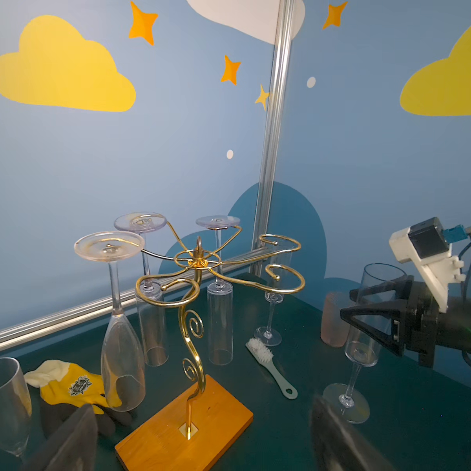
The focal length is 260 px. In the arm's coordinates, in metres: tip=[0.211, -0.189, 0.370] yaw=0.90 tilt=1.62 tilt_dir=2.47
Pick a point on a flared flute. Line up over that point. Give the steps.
Flared flute: at (123, 358)
Going straight down, the gripper lands: below the image
Error right in the image ≈ -0.083 m
Error up in the image ≈ 0.190 m
Image right, in the arm's axes = (cos(yaw), sin(yaw)) = (cos(0.90), sin(0.90)) = (0.622, 0.783)
Image up, in the arm's axes = (-sin(yaw), cos(yaw)) = (-0.783, 0.622)
Move = error right × image right + error up × image up = -0.083 × (0.622, 0.783) + 0.190 × (-0.783, 0.622) = (-0.200, 0.053) m
Goal = tip + move = (0.211, -0.189) + (-0.200, 0.053) = (0.011, -0.136) m
Length of the move = √((-0.200)² + 0.053²) = 0.207 m
Lined up to begin with (within 0.02 m)? 0.207 ≥ 0.02, so no
